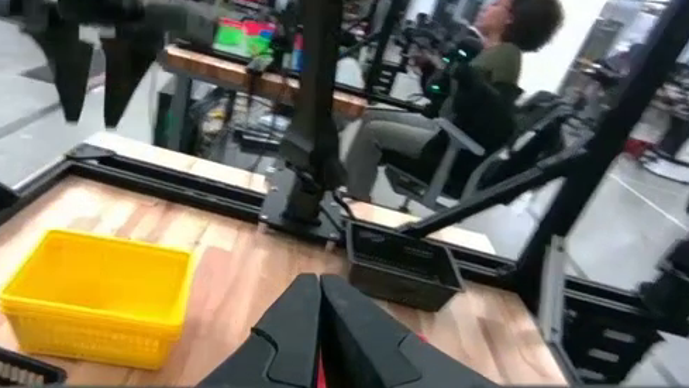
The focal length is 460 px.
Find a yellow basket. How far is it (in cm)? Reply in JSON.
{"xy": [119, 275], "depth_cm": 47.7}
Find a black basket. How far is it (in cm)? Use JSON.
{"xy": [395, 256], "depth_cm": 69.1}
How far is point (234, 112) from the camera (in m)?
2.75
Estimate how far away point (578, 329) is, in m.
0.72
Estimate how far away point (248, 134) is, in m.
2.69
